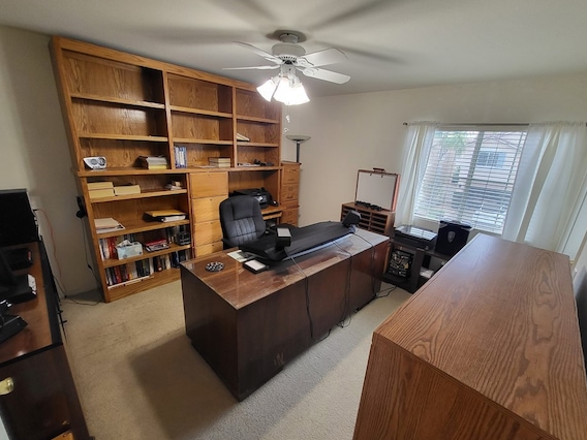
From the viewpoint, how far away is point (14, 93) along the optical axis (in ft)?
6.57

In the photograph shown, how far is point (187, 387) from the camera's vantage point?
1.68 meters

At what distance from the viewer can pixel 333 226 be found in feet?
7.69

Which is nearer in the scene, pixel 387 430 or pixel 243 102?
pixel 387 430

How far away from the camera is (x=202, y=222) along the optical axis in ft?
9.68

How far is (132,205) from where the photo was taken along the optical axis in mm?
2747

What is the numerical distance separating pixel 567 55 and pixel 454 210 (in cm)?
156

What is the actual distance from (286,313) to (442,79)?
2643 millimetres

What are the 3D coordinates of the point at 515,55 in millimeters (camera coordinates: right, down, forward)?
(1556, -1158, 1751)

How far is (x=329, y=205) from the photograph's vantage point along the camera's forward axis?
402cm

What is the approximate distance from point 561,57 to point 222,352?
9.97 feet

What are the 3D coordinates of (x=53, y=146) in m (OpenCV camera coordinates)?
(-2.08, -0.64, 2.22)

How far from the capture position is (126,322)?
2.24 metres

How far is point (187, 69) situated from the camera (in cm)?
252

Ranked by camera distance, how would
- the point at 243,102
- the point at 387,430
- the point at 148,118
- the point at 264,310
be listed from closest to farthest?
the point at 387,430 → the point at 264,310 → the point at 148,118 → the point at 243,102

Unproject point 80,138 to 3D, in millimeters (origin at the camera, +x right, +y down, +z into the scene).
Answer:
(-1915, -731, 2294)

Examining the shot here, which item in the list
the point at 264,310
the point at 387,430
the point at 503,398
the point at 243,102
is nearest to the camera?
the point at 503,398

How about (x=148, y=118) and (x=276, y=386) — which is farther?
(x=148, y=118)

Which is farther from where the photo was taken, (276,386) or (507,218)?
(507,218)

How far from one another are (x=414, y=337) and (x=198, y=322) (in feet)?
5.02

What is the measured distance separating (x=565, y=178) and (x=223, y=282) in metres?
2.95

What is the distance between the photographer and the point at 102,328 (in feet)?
7.06

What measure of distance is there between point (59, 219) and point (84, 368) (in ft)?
4.58
